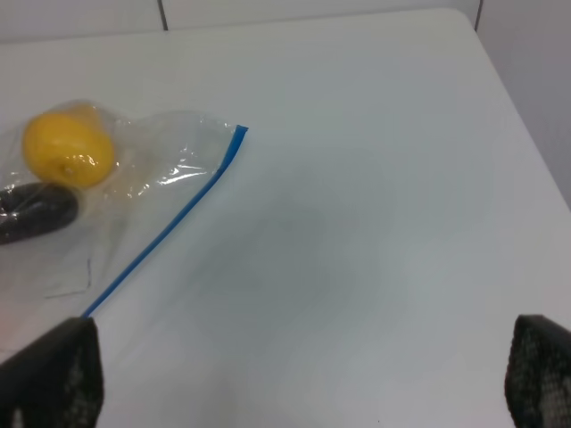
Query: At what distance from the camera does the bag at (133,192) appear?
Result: around 0.52 metres
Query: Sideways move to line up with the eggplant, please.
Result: 0.23 metres left
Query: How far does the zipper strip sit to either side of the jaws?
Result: 0.11 metres left
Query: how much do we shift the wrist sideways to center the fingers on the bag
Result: 0.15 metres left
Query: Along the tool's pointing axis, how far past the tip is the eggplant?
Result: around 0.36 metres
